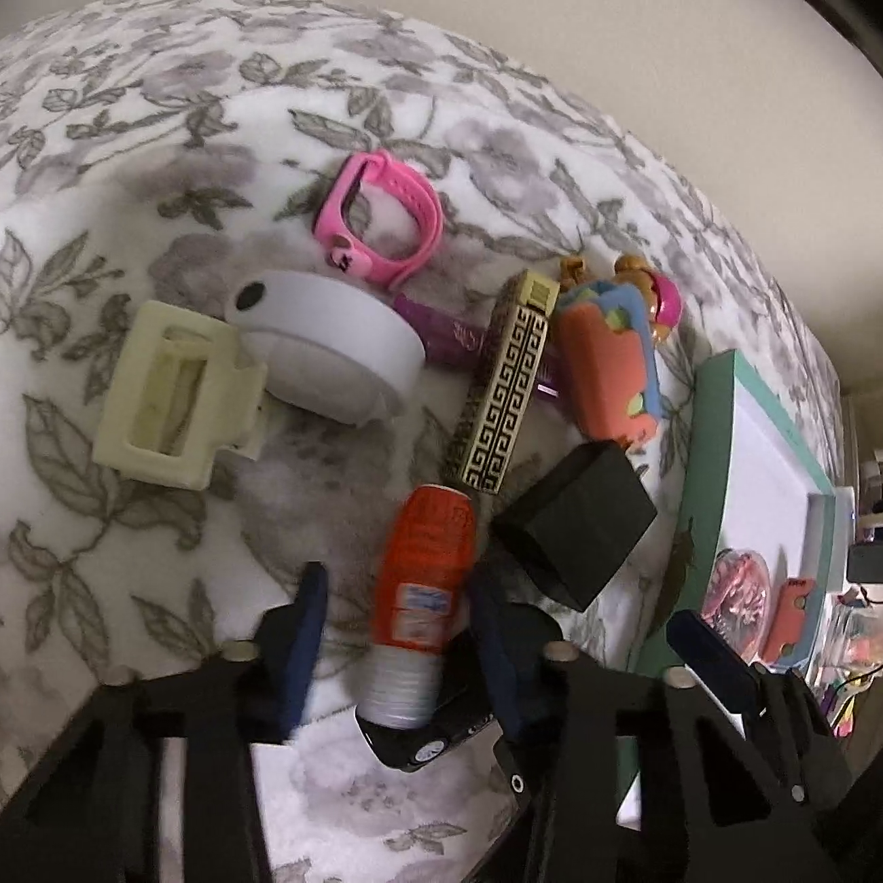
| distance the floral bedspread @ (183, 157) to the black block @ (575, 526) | 23 cm |
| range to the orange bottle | 12 cm |
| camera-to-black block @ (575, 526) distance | 13 cm |
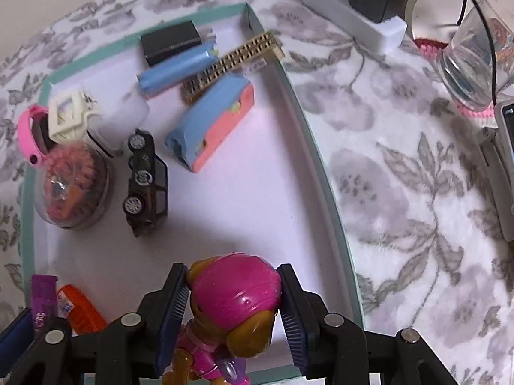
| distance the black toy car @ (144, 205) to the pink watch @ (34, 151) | 12 cm |
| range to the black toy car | 15 cm |
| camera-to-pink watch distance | 17 cm |
